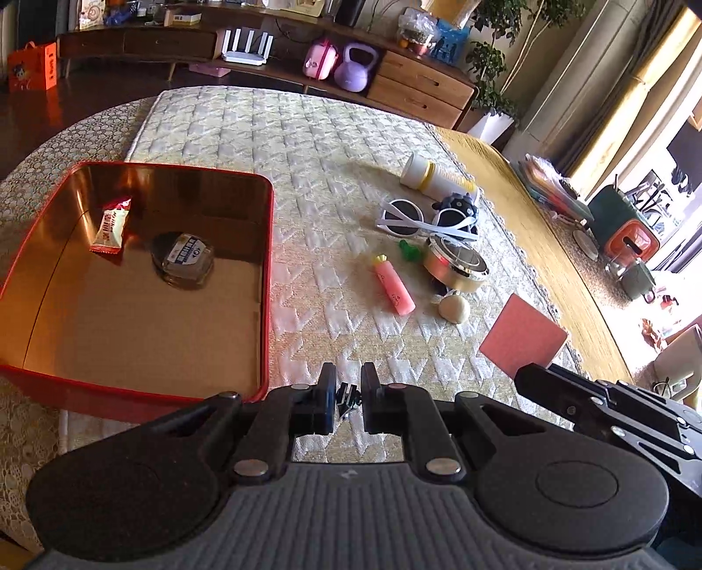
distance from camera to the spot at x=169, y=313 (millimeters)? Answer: 217 mm
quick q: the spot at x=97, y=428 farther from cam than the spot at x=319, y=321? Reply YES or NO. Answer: NO
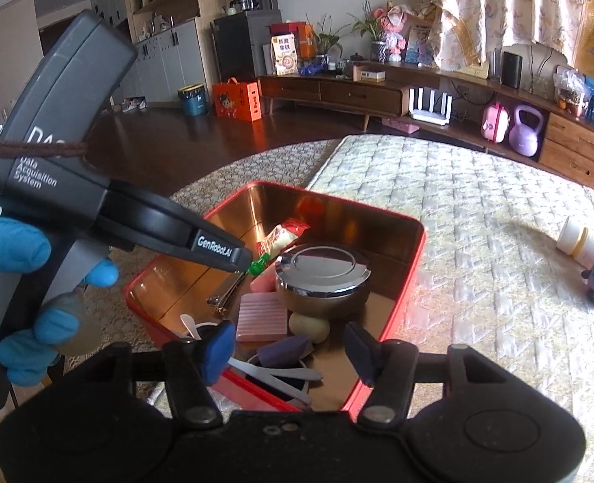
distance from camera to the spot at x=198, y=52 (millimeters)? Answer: 2301 mm
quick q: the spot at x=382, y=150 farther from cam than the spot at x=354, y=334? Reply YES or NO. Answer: YES
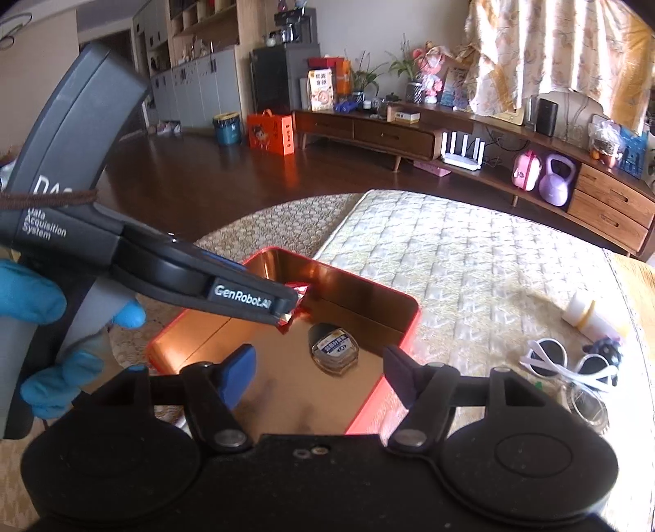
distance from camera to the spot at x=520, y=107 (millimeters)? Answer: 1214 mm
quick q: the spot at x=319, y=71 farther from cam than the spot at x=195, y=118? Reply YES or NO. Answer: NO
